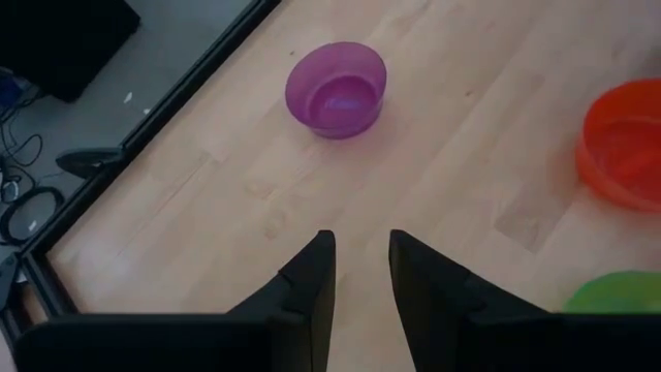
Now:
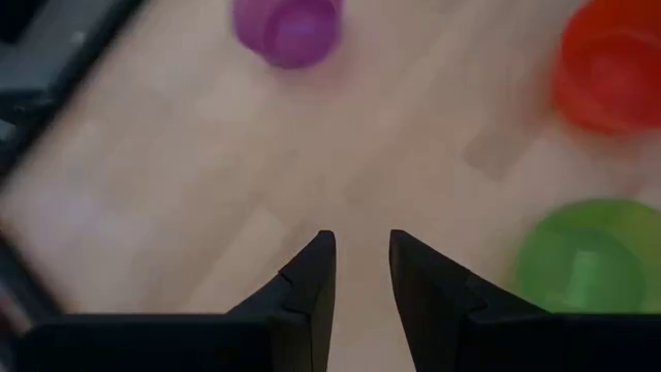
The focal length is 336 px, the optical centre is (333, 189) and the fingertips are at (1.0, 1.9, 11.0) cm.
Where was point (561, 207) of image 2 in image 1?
[597, 277]
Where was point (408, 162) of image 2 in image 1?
[443, 227]
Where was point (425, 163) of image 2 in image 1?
[459, 229]
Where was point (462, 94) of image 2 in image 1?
[493, 166]
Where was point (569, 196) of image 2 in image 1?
[605, 269]
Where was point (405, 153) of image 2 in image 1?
[440, 218]
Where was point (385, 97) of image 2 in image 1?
[421, 166]
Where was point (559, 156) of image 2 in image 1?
[589, 229]
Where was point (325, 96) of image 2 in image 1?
[365, 164]
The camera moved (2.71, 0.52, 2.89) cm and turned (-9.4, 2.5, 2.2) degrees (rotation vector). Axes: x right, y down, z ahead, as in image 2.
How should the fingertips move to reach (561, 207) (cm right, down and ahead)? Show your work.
Match in image 1: (597, 277)
Lens distortion: small
Corrected for the turn = (597, 277) rotated by (9.4, -2.5, -2.2) degrees = (570, 209)
Parallax in x = 570 − 561 = 9 px, too small to triangulate
Estimated depth ≈ 27.9 cm
Right of the camera ≈ 19.2 cm
Down from the camera ≈ 1.5 cm
From the fingertips = (right, down, depth) − fingertips = (19.2, 1.5, 27.9) − (1.0, 1.9, 11.0) = (18.2, -0.4, 16.9) cm
Between the fingers? no
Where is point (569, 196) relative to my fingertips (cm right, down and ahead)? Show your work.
Match in image 1: (605, 269)
Lens distortion: small
Corrected for the turn = (605, 269) rotated by (9.4, -2.5, -2.2) degrees = (578, 201)
Parallax in x = 578 − 569 = 9 px, too small to triangulate
Estimated depth ≈ 27.9 cm
Right of the camera ≈ 19.9 cm
Down from the camera ≈ 0.6 cm
From the fingertips = (right, down, depth) − fingertips = (19.9, 0.6, 27.9) − (1.0, 1.9, 11.0) = (18.9, -1.3, 16.9) cm
Between the fingers? no
